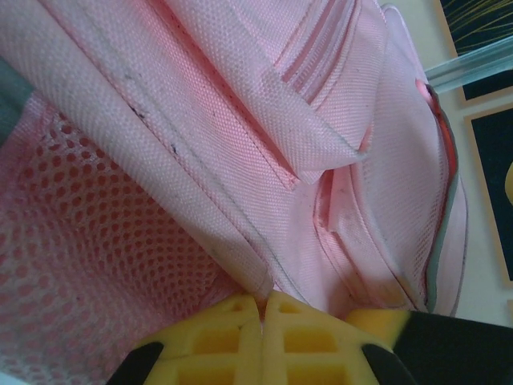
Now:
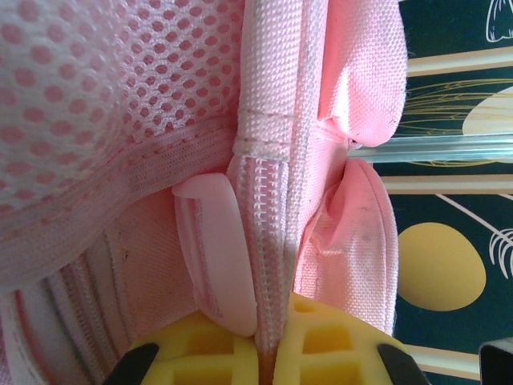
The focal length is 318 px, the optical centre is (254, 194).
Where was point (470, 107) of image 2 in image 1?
out of view
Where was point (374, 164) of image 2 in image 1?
[464, 87]
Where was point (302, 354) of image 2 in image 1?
on the gripper
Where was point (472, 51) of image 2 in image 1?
out of view
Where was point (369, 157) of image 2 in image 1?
[456, 81]
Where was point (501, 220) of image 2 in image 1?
out of view
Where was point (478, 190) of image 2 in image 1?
out of view
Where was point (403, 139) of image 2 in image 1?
[495, 45]
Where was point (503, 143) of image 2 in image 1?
out of view
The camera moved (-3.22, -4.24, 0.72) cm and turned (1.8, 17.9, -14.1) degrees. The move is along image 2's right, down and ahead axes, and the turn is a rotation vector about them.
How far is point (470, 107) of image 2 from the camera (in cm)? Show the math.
Match in image 1: out of view, so can't triangulate
Depth by eye ≈ 57.3 cm
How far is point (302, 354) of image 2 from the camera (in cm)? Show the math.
Match in image 1: it moves with the camera, so can't triangulate
Depth by eye ≈ 6.2 cm
